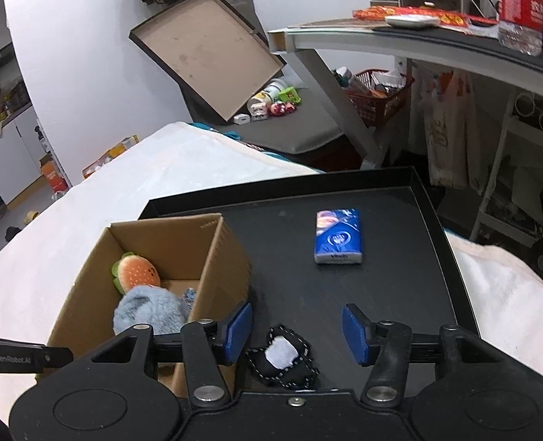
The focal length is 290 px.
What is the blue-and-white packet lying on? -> A flat black surface
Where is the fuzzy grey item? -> The fuzzy grey item is in the open cardboard box.
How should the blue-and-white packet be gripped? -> Grip it gently by its opposite sides so the soft-looking packet isn't crushed.
Tell me the distance from the viewpoint to point (277, 84). Answer in cm. -> Around 85.2cm.
what is distance of the blue tissue pack at (338, 236) to the camera
Answer in cm. -> Around 31.6cm.
